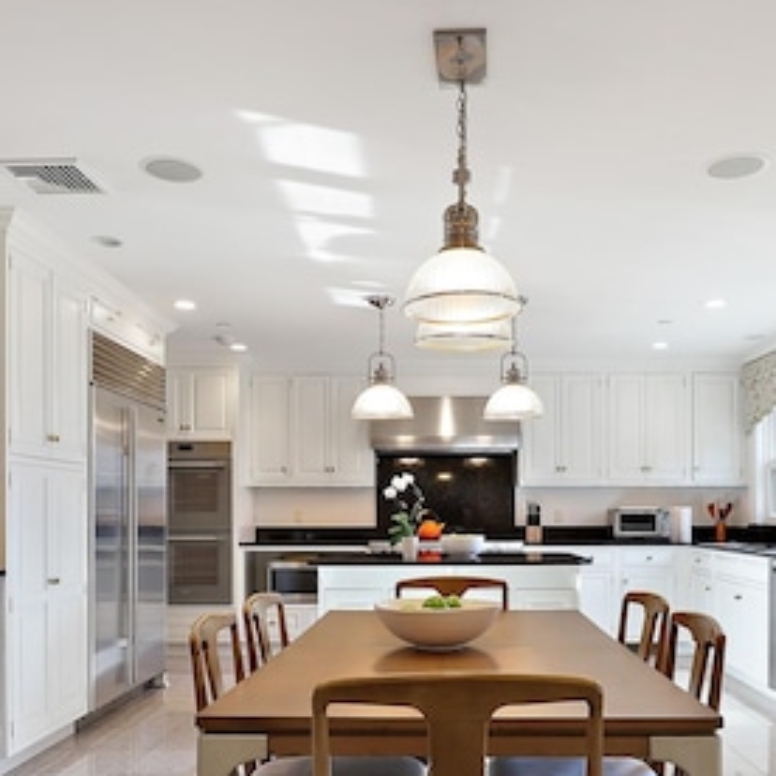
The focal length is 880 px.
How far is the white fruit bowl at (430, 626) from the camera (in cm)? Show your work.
Endpoints: (374, 612), (500, 612)
True size ≈ 32.7 cm
Size in the image = 500 - 374 = 126 px
Depth = focal length × true size / size in the image = 880 × 32.7 / 126 = 228.4 cm
